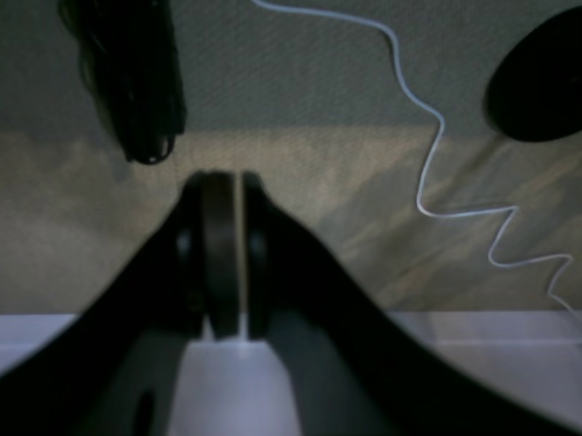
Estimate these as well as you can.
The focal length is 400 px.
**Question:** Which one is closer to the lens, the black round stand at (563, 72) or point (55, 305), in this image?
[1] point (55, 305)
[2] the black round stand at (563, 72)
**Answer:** [2]

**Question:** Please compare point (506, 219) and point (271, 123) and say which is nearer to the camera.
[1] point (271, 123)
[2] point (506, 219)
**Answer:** [1]

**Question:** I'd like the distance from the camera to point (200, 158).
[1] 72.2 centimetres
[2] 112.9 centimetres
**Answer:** [1]

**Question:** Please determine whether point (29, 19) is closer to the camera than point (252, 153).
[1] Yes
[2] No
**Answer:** [1]

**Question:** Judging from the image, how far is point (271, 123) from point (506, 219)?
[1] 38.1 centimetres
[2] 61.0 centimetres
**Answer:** [2]

